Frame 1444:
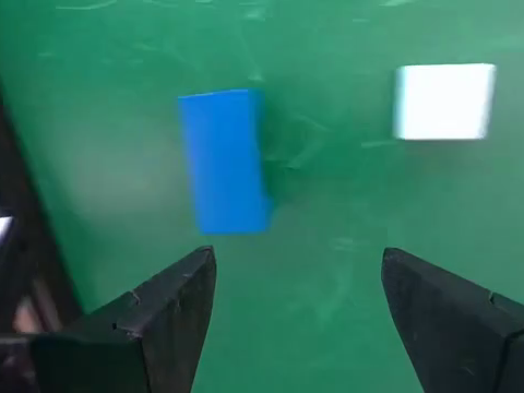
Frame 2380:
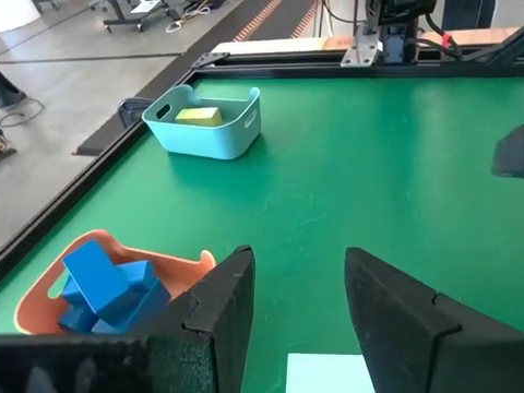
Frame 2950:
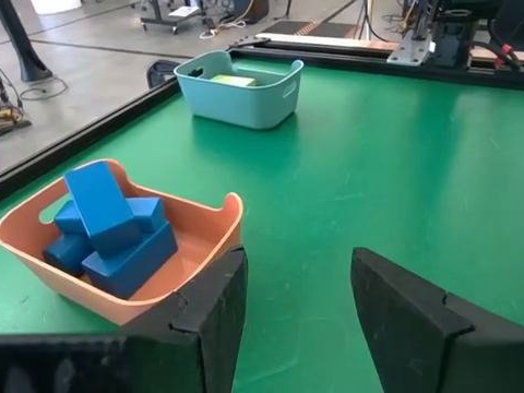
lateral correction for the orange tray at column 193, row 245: 70 millimeters to the left
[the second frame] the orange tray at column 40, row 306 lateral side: left
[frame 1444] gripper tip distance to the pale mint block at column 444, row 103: 88 millimeters
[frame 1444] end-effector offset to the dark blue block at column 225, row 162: 28 millimeters to the left, 21 millimeters up, 44 millimeters forward
